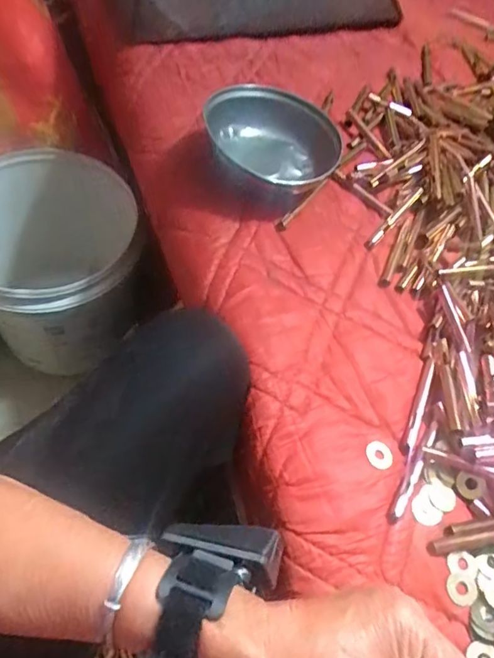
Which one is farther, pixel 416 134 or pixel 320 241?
pixel 416 134

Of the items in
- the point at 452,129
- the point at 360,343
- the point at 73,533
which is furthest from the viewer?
the point at 452,129

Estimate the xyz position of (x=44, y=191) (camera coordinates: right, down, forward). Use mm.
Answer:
(-325, -220, 798)

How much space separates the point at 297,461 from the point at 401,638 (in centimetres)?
14.8

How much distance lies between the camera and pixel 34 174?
762mm

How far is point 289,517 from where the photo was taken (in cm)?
35.7

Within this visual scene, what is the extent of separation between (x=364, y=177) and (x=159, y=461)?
35.4 cm

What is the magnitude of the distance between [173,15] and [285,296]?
363 mm

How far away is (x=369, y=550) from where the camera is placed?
351 millimetres

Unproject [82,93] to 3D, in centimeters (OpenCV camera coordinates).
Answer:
(-24.5, -35.0, 73.8)

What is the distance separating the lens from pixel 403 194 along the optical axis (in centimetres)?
52.0

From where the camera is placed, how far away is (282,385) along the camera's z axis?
1.319 ft

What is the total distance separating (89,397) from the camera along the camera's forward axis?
34.2 cm

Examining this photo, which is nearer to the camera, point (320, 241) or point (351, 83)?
point (320, 241)

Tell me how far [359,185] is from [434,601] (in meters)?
0.382

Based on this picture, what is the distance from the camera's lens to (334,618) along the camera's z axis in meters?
0.242

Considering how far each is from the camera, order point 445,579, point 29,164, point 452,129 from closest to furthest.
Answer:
1. point 445,579
2. point 452,129
3. point 29,164

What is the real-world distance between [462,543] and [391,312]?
0.200 m

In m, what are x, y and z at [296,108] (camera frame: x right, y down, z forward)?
(0.052, -0.235, 0.528)

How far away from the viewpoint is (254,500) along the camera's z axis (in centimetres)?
37.5

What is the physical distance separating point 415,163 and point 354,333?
8.80 inches

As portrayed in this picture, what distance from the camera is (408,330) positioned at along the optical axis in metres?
0.455

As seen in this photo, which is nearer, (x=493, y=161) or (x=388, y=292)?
(x=388, y=292)
